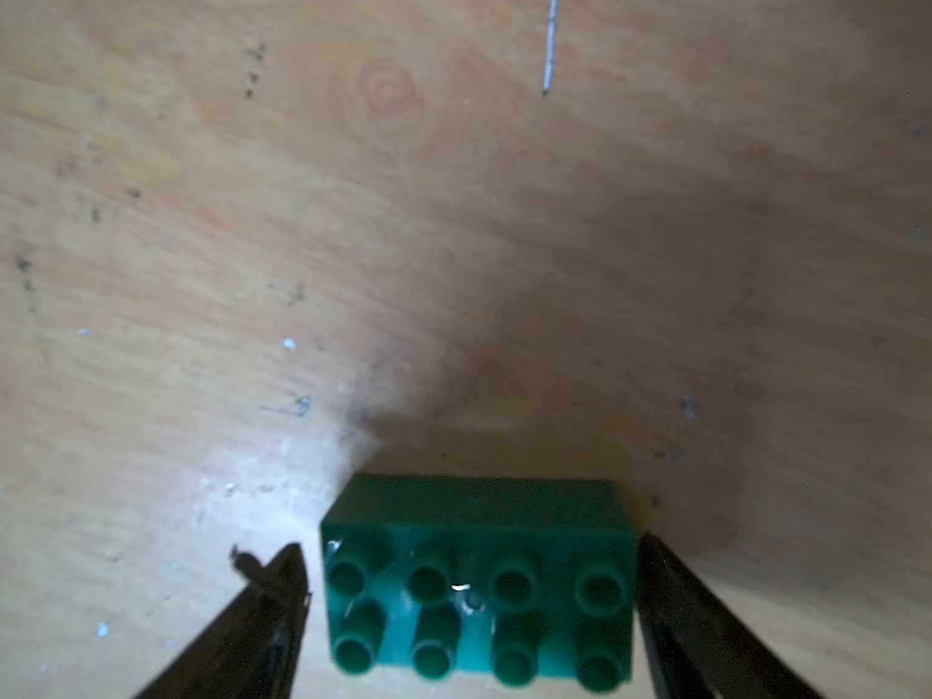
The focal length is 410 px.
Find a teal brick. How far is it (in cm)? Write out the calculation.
Location: (480, 574)
Edge pixels: (326, 580), (633, 587)
Span in pixels = sqrt((633 - 326)^2 + (587 - 580)^2) = 307 px
True span ≈ 5.9 cm
Depth = focal length * true span / span in pixels = 410 * 5.9 / 307 = 7.9 cm
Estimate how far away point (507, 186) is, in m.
0.085
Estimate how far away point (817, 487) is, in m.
0.088
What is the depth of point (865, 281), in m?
0.082
